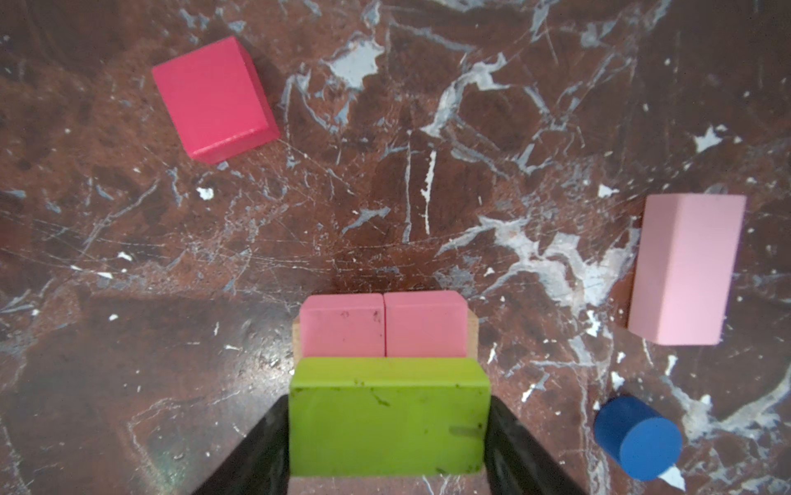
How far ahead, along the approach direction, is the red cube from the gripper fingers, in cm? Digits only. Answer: 4.8
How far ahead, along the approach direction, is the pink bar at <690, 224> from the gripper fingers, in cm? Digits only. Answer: 4.2
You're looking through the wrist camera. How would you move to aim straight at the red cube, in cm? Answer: 5.9 left / 9.2 up
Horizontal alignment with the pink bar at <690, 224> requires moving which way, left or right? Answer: right
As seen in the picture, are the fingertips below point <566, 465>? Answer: no
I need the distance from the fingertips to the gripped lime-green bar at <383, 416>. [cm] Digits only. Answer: 1.3
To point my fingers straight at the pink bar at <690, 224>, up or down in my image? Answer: up
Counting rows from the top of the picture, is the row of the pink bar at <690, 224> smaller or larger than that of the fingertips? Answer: smaller
